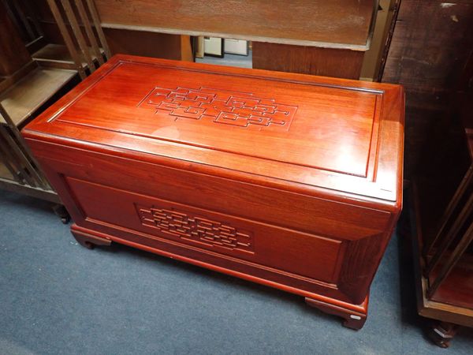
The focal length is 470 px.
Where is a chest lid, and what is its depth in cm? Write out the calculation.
Location: (237, 121)
Endpoints: (48, 109), (401, 140)
Span in pixels = √((401 − 48)² + (140 − 109)²) = 354 px
Real span ≈ 94.2 cm
Distance from the camera = focal length × real span / span in pixels = 470 × 94.2 / 354 = 125.1 cm
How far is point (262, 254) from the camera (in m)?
1.312
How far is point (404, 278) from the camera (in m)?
1.491
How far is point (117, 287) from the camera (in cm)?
152.7
